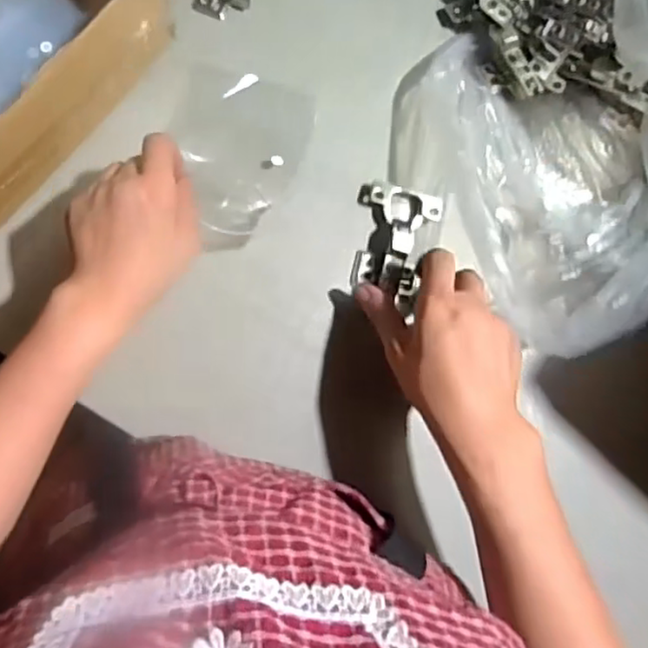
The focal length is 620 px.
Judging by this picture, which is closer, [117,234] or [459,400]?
[117,234]

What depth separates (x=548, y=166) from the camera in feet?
1.907

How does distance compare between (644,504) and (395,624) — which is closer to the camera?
(395,624)

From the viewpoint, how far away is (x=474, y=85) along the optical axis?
57.4cm

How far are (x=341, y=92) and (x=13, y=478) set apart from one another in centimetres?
40.8

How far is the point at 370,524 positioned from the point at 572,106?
1.332ft

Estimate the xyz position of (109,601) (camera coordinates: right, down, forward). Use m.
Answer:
(-0.094, 0.116, 0.278)

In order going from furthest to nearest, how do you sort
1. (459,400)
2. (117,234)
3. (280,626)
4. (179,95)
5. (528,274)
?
1. (528,274)
2. (179,95)
3. (459,400)
4. (117,234)
5. (280,626)

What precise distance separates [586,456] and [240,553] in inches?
14.64

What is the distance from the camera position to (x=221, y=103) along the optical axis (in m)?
0.520

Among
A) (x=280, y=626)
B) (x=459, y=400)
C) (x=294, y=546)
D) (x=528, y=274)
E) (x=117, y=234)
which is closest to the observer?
(x=280, y=626)

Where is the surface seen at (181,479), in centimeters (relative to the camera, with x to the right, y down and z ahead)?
(-9.3, 9.4, 40.3)

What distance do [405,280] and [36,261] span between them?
1.014 ft

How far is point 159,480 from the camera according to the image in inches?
15.91

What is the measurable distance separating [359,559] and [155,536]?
9.7 centimetres

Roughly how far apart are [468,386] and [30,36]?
17.42 inches

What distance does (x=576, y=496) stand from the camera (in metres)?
0.594

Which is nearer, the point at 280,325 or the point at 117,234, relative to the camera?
the point at 117,234

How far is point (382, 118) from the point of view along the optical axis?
0.560 m

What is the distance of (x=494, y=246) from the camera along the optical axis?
1.608ft

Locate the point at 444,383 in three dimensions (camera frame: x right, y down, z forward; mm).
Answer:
(72, 33, 442)

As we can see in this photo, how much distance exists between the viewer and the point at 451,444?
0.437 m

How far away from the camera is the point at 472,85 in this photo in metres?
0.573
